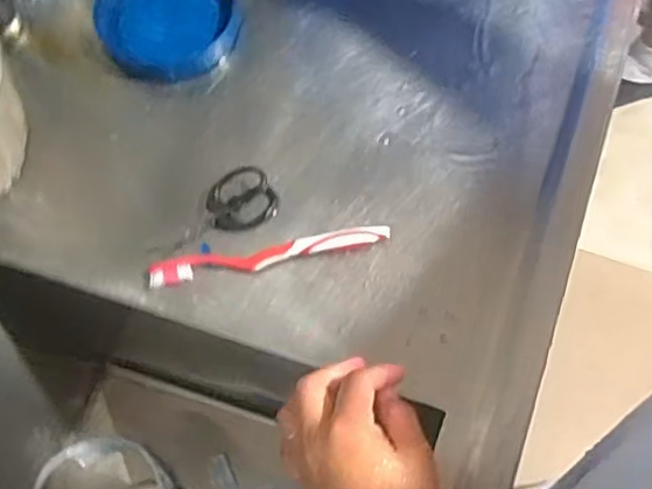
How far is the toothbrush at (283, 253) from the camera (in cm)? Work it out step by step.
Opposite edges: (147, 276), (390, 235)
Real size across the view ≈ 19.3 cm
Apparent size = √((390 - 147)² + (276 - 235)²) = 246 px
Focal length ≈ 710 px
Distance = focal length · real size / apparent size = 710 · 19.3 / 246 = 55.7 cm
